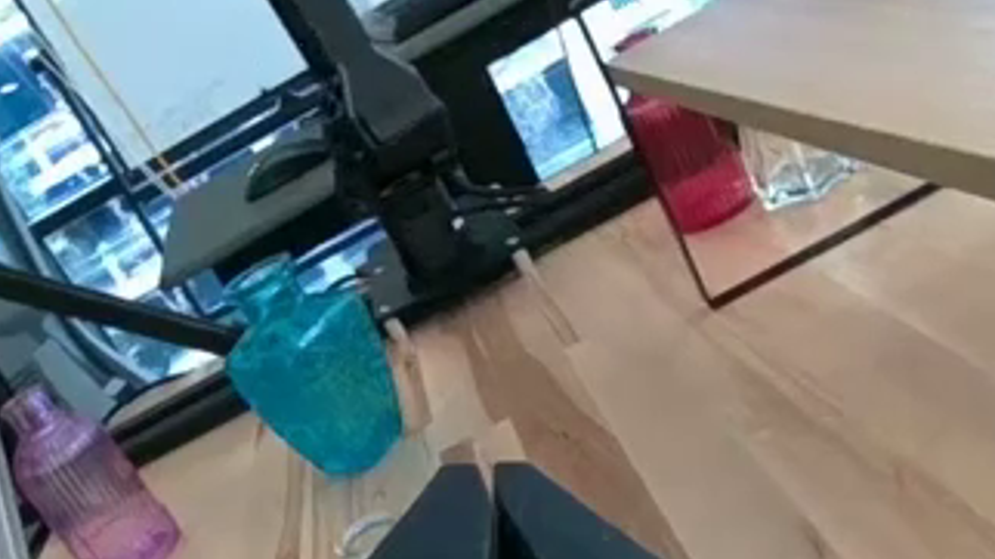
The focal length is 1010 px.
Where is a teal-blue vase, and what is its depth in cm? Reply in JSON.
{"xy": [307, 359], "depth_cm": 55.6}
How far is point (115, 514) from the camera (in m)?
0.61
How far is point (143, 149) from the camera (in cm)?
342.3
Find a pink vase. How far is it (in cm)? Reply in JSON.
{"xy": [75, 474], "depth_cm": 60.1}
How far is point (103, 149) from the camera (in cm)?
342.2
